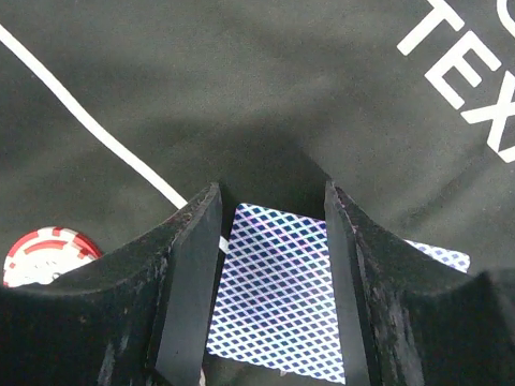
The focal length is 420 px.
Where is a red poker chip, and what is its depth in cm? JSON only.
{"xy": [48, 252], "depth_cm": 15.3}
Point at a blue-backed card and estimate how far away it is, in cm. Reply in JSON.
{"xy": [276, 296], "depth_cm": 15.8}
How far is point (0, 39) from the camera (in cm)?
14.8
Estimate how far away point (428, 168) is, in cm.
14.9
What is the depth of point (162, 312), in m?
0.081
